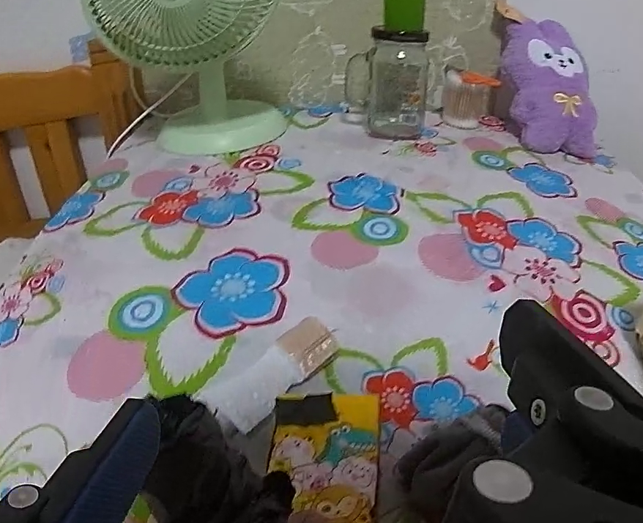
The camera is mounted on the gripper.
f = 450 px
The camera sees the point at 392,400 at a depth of 9 in.
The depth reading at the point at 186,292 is 12 in.
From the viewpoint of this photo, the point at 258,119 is 22 in away.
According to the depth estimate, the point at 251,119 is 22 in from the camera.
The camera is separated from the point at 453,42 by 24 in.
